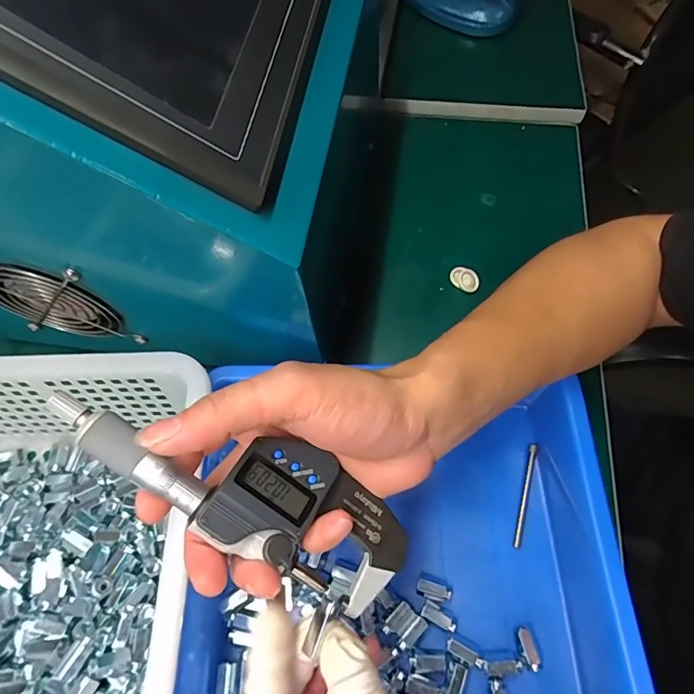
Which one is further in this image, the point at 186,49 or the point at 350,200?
the point at 350,200

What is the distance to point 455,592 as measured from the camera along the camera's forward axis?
290 millimetres

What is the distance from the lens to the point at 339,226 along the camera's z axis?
43.1cm

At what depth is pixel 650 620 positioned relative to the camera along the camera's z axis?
14.58 inches

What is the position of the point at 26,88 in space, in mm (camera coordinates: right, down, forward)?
(-115, -92, 162)

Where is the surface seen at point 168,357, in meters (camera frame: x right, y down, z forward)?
(-0.111, 0.007, 0.281)

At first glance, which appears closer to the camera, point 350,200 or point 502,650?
point 502,650

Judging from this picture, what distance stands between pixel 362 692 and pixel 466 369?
13.5 cm

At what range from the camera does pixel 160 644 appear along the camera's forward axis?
0.702ft

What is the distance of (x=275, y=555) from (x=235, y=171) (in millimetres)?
164

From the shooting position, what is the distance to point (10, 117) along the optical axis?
160 mm

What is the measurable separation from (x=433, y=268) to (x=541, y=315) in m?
0.174

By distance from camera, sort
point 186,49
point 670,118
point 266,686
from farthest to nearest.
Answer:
point 670,118 → point 186,49 → point 266,686

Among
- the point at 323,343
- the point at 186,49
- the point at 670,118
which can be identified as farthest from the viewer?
the point at 670,118

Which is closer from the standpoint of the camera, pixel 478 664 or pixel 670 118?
pixel 478 664

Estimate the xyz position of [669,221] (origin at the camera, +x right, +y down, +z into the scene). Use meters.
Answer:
(0.202, -0.078, 0.273)

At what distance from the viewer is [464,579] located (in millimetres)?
293

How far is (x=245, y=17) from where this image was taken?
8.78 inches

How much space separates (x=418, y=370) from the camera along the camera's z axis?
0.664 feet

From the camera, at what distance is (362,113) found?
0.485m

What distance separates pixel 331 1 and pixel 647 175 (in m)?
1.545

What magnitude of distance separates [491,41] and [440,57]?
7.0 cm

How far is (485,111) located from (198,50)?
1.235 feet
